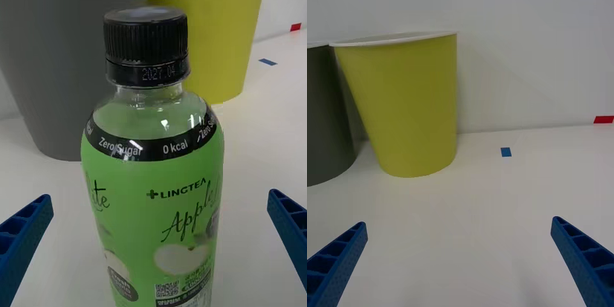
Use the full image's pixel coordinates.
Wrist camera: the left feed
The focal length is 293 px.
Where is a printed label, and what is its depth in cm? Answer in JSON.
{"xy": [163, 235], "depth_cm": 11.7}
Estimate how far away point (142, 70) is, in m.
0.098
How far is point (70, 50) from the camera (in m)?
0.275
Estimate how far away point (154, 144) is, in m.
0.103
